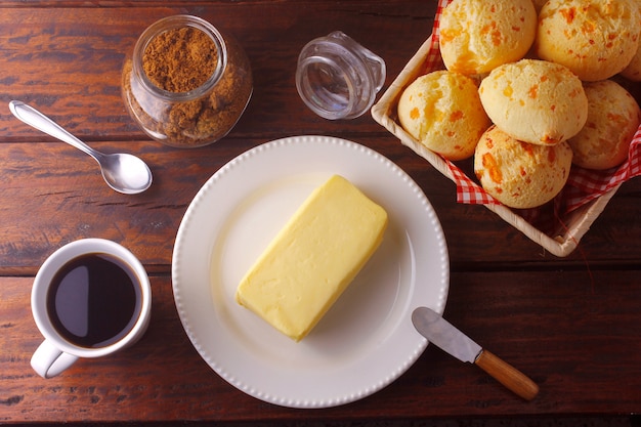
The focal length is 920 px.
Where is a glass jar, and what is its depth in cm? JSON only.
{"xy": [186, 82], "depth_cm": 64.5}
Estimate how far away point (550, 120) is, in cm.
59.0
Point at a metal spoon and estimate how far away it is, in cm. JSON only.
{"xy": [110, 164], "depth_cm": 69.0}
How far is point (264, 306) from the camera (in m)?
0.65
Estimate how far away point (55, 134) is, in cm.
68.2
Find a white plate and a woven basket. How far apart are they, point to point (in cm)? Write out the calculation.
White plate: at (352, 318), depth ≈ 67.6 cm
Woven basket: at (437, 162), depth ≈ 63.8 cm
Offset in the image plane ≈ 12.6 cm
Depth offset = 67.6 - 63.8 = 3.8 cm
Distance = sqrt(offset in the image plane^2 + depth offset^2) = sqrt(12.6^2 + 3.8^2) = 13.2 cm
